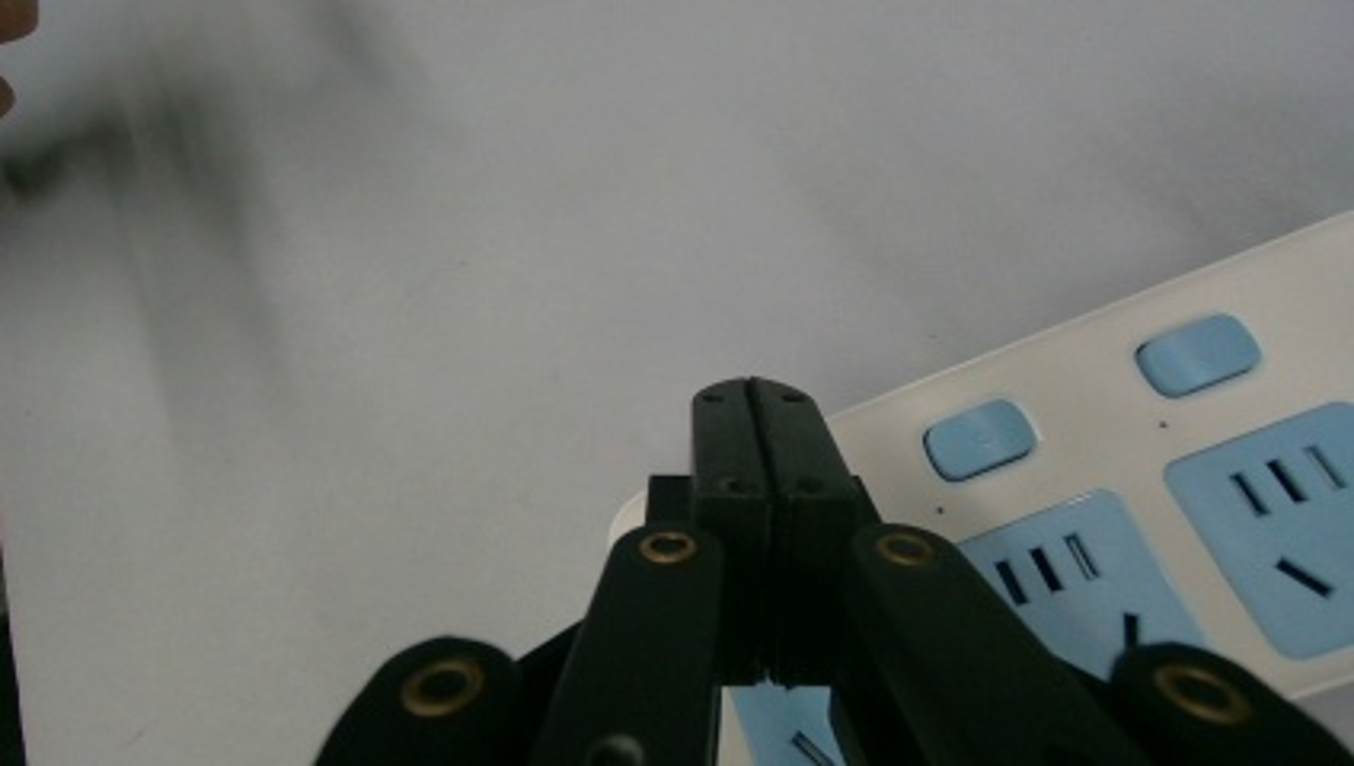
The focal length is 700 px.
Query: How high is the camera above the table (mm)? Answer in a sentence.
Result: It's 163 millimetres up.
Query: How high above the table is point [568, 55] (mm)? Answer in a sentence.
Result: It's 0 millimetres up.
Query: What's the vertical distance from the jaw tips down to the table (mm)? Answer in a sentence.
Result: The drop is 57 millimetres.
